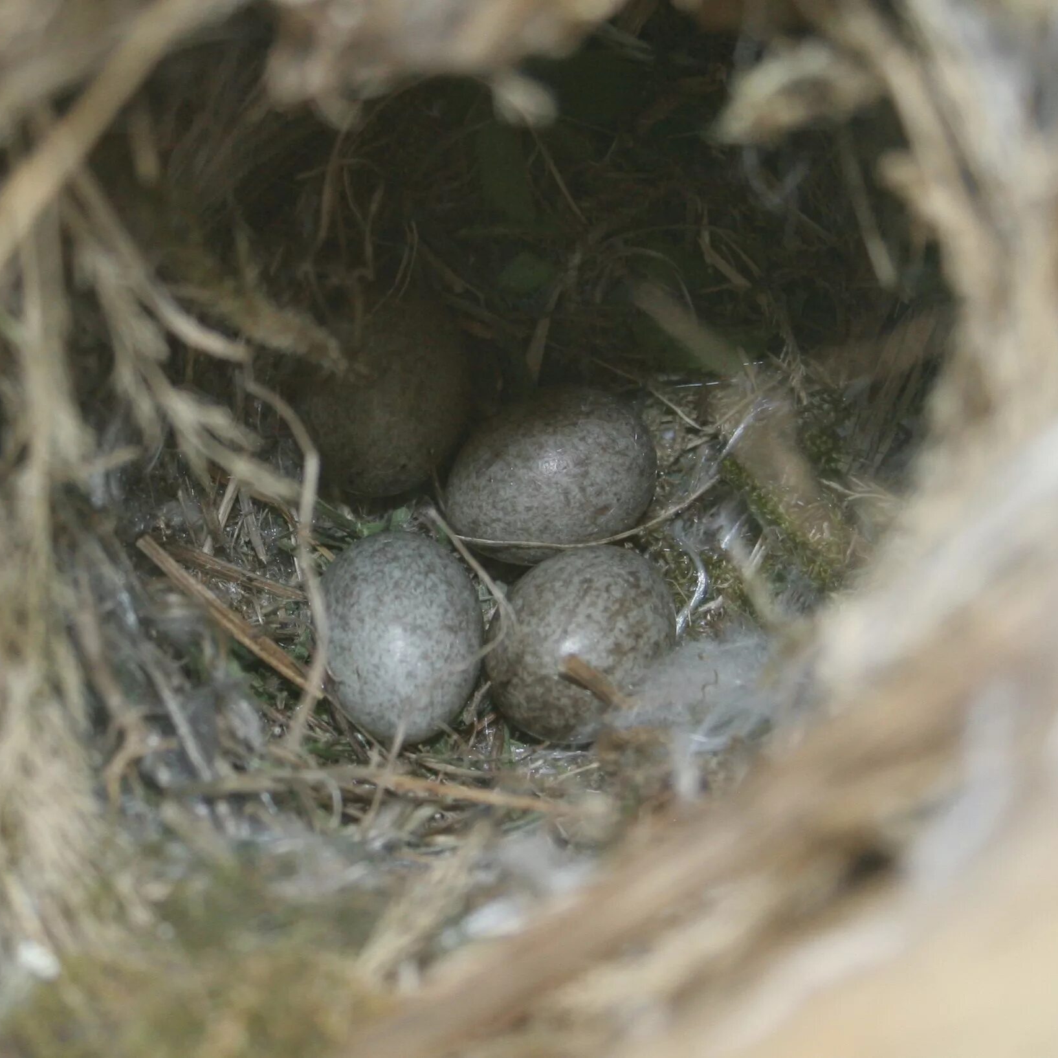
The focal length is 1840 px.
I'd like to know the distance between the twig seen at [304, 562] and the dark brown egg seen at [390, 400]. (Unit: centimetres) 2.5 cm
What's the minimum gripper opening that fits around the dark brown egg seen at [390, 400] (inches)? 0.6 in
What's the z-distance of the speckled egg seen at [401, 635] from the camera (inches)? 6.9 in
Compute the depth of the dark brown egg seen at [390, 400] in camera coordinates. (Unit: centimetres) 18.4 cm
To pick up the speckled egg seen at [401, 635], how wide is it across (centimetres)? 1.4 cm
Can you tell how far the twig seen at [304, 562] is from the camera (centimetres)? 16.6 cm
